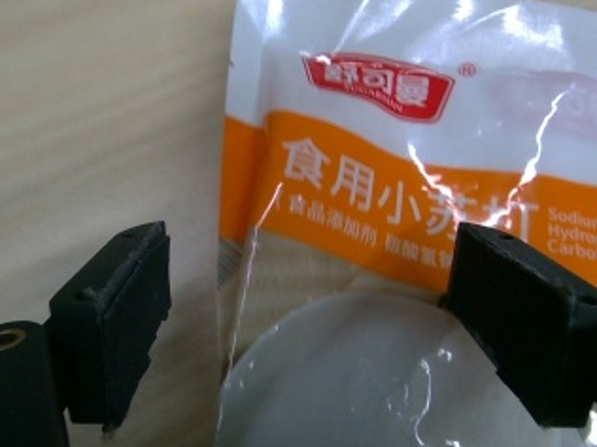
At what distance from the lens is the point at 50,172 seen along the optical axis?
4.94 inches

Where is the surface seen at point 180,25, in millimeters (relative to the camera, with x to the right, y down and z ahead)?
(-44, -74, 151)

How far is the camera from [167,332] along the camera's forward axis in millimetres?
116

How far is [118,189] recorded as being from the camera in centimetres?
12.7

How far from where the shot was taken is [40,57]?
13.8 centimetres

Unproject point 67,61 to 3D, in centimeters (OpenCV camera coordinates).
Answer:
(-8.2, -5.7, 13.9)

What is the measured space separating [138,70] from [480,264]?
0.413 ft

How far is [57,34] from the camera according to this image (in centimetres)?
14.2

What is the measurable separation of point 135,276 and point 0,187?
81mm

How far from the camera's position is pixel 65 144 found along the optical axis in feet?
0.424

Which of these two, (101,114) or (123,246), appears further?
(101,114)

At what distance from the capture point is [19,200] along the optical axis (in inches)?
4.77

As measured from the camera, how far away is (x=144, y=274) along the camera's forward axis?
0.257 feet

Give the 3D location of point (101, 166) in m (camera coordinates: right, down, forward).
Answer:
(-0.064, -0.018, 0.129)

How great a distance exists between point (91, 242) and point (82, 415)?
0.066m

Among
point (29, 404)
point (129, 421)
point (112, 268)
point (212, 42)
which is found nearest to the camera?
point (29, 404)

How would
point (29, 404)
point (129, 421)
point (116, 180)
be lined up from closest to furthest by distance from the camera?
point (29, 404) → point (129, 421) → point (116, 180)

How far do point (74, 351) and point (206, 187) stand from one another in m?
0.076

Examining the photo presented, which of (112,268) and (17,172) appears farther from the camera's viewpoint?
(17,172)

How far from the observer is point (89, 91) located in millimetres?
137

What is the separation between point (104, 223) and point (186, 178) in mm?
29

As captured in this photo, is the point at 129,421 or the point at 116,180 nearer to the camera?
the point at 129,421
